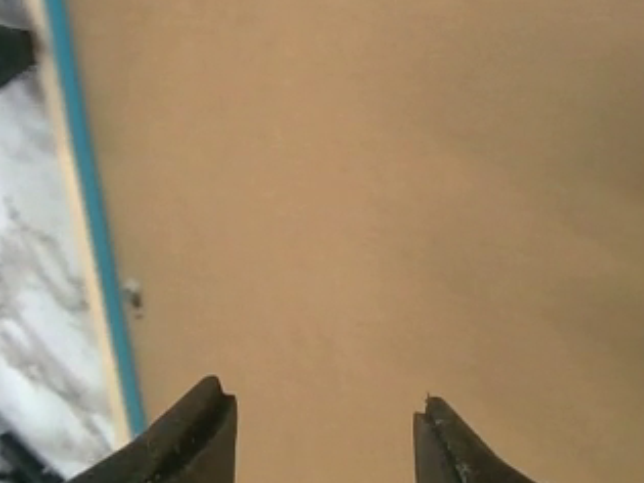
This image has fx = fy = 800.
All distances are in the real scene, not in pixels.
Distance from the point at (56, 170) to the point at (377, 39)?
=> 24.6cm
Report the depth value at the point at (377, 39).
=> 20.8cm
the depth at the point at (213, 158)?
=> 28.3cm
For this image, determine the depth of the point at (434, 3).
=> 19.1cm
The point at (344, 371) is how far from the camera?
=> 26.7cm
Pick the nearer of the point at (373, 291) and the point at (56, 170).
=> the point at (373, 291)
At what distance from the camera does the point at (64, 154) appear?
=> 35.6cm
